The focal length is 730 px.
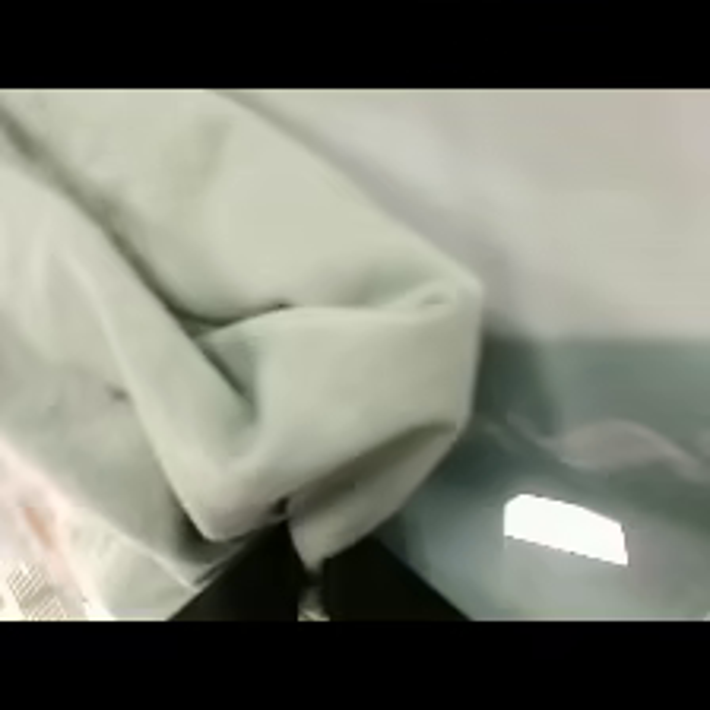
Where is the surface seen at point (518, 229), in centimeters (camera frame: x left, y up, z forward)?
(-3.3, 2.6, 11.6)

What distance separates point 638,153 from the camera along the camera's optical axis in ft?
0.319

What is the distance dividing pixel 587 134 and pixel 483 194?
0.020 m

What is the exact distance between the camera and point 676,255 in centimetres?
9.9

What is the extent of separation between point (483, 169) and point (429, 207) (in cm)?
1.3

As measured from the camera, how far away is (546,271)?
0.380ft

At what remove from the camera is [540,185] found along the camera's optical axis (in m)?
0.110

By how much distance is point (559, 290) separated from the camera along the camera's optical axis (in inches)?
4.55

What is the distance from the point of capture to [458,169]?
4.68 inches

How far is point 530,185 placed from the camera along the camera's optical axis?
11.1cm

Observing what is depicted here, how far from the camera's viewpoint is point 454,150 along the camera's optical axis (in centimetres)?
11.8

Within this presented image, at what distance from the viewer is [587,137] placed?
0.101m

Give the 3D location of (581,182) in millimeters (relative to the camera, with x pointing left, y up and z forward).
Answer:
(-39, 31, 105)

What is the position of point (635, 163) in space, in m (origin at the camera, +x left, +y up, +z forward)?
(-0.044, 0.031, 0.098)

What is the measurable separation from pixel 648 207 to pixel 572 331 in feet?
0.079

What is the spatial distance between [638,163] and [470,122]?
0.027 m
